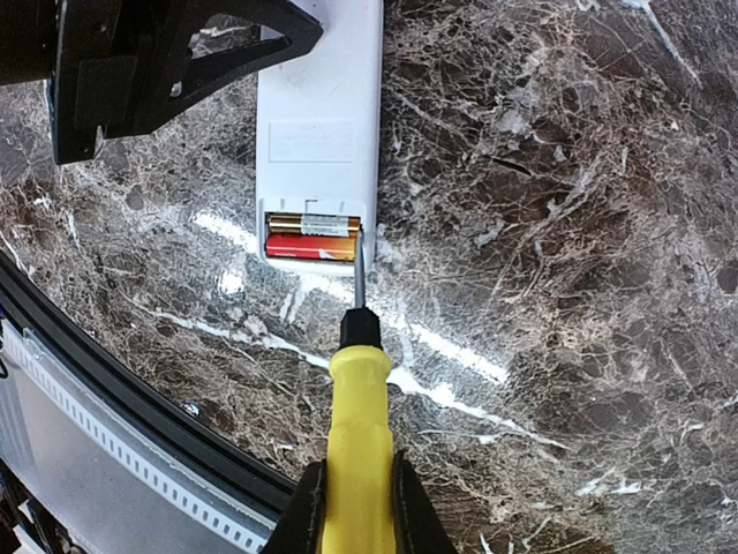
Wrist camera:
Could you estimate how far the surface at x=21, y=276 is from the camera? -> 0.278 m
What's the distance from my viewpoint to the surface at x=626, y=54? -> 0.125 m
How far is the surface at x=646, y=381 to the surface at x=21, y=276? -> 0.482 m
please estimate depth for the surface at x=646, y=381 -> 0.160 m
